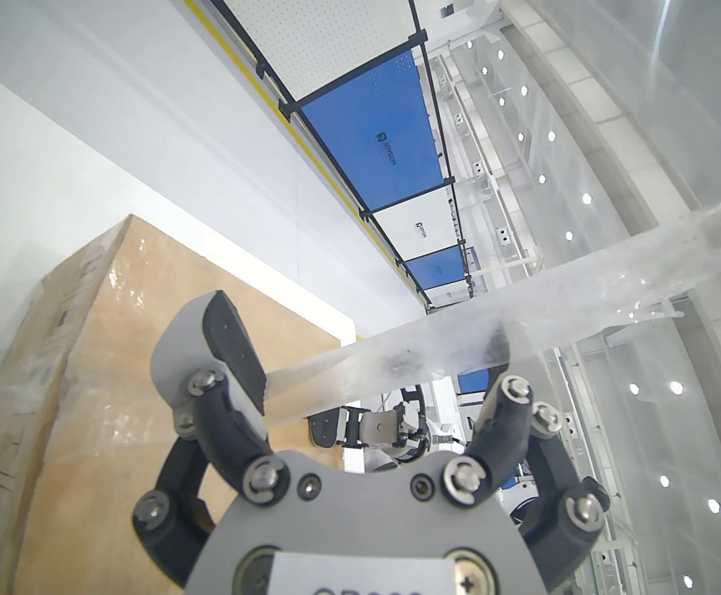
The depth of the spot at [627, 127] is 376 centimetres.
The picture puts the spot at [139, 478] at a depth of 15 centimetres.
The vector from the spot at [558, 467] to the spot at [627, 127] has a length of 605 centimetres.
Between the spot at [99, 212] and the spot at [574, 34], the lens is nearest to the spot at [99, 212].
